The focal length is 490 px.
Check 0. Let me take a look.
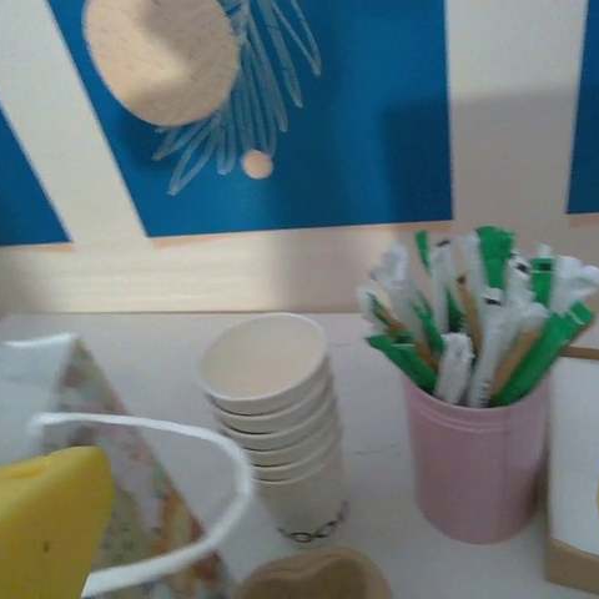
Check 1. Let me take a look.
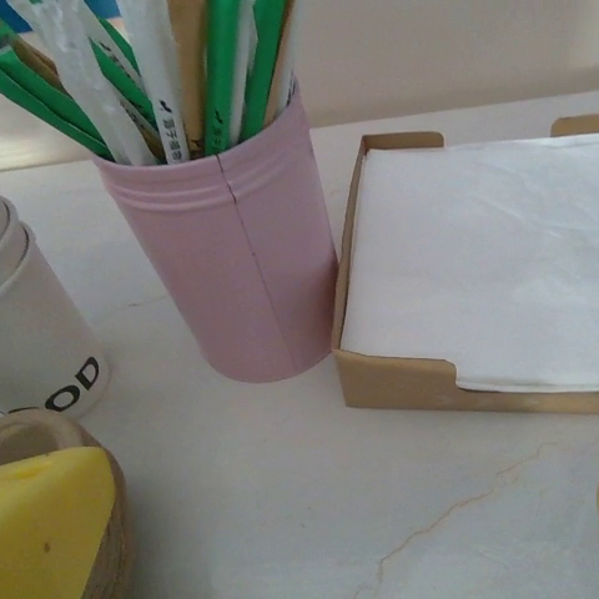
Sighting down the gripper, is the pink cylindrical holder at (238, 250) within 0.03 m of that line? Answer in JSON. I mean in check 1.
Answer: {"value": false}
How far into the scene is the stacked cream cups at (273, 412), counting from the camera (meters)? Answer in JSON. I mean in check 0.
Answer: {"value_m": 0.302}
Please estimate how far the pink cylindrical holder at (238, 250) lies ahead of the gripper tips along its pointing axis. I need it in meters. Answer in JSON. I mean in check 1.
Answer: {"value_m": 0.144}
